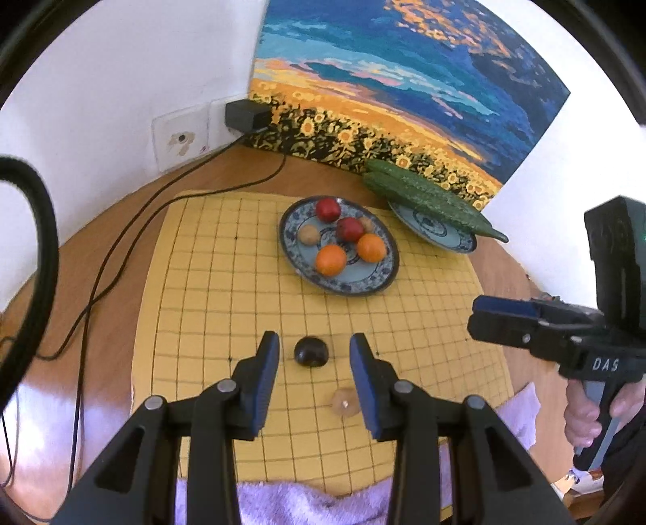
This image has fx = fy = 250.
<question>For a 40 mm opening, is the dark round fruit narrow enough?
(1) No
(2) Yes</question>
<answer>2</answer>
<question>From the camera, how far is the dark round fruit?
(1) 122 mm
(2) 194 mm</question>
<answer>2</answer>
